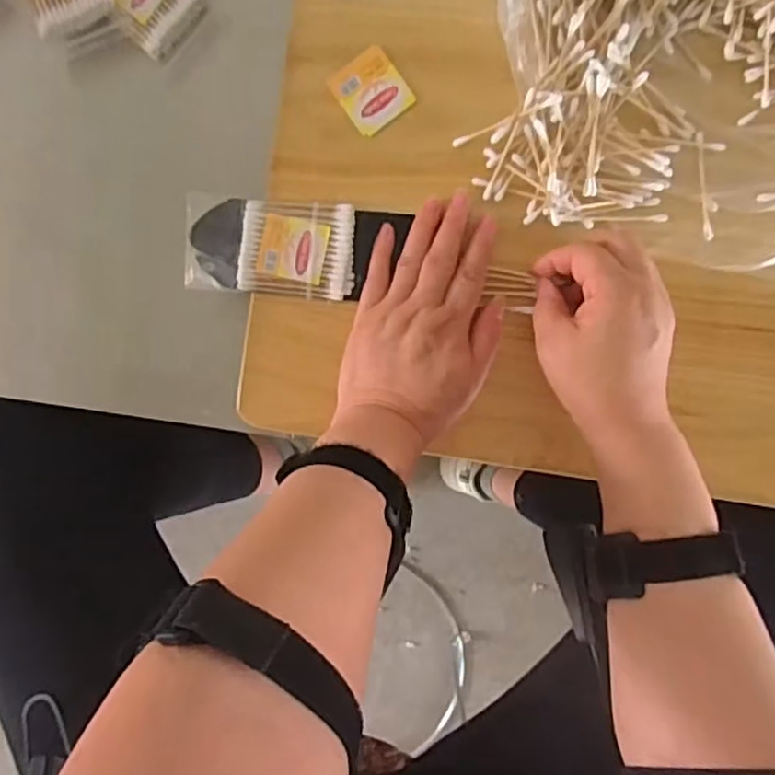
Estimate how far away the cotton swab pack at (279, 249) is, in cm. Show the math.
Edge pixels: (186, 244), (353, 253)
Physical size ≈ 11.3 cm
Size in pixels = √((353 - 186)² + (253 - 244)²) = 167 px
Focal length ≈ 670 px
Distance = focal length × physical size / size in pixels = 670 × 11.3 / 167 = 45.3 cm
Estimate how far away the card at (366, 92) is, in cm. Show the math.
Edge pixels: (349, 62), (394, 121)
Physical size ≈ 4.9 cm
Size in pixels = √((394 - 349)² + (121 - 62)²) = 74 px
Distance = focal length × physical size / size in pixels = 670 × 4.9 / 74 = 44.4 cm
